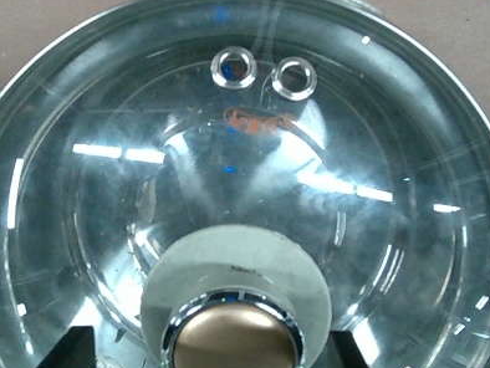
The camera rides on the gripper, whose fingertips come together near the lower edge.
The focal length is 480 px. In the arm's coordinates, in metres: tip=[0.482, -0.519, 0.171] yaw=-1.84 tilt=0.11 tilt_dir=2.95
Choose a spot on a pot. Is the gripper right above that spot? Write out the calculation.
Pot: at (235, 169)
Going straight down, the gripper lands at: (211, 362)
Error right in the image ≈ 0.009 m
Error up in the image ≈ 0.057 m
Image right, in the arm's axes = (cos(yaw), sin(yaw)) = (cos(-1.84), sin(-1.84)) = (-0.266, -0.964)
Image up, in the arm's axes = (-sin(yaw), cos(yaw)) = (0.964, -0.266)
Move = error right × image right + error up × image up = 0.009 × (-0.266, -0.964) + 0.057 × (0.964, -0.266) = (0.053, -0.024) m
New position = tip + move = (0.482, -0.519) + (0.053, -0.024) = (0.535, -0.543) m
Length of the move = √(0.053² + (-0.024)²) = 0.058 m
Lined up (within 0.02 m)? 0.058 ≥ 0.02, so no
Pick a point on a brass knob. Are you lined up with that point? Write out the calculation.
Brass knob: at (235, 358)
Going straight down, the gripper lands at: (211, 362)
Error right in the image ≈ 0.008 m
Error up in the image ≈ 0.013 m
Image right, in the arm's axes = (cos(yaw), sin(yaw)) = (cos(-1.84), sin(-1.84)) = (-0.266, -0.964)
Image up, in the arm's axes = (-sin(yaw), cos(yaw)) = (0.964, -0.266)
Move = error right × image right + error up × image up = 0.008 × (-0.266, -0.964) + 0.013 × (0.964, -0.266) = (0.010, -0.011) m
New position = tip + move = (0.482, -0.519) + (0.010, -0.011) = (0.492, -0.530) m
Length of the move = √(0.010² + (-0.011)²) = 0.015 m
Lined up (within 0.02 m)? 0.015 < 0.02, so yes
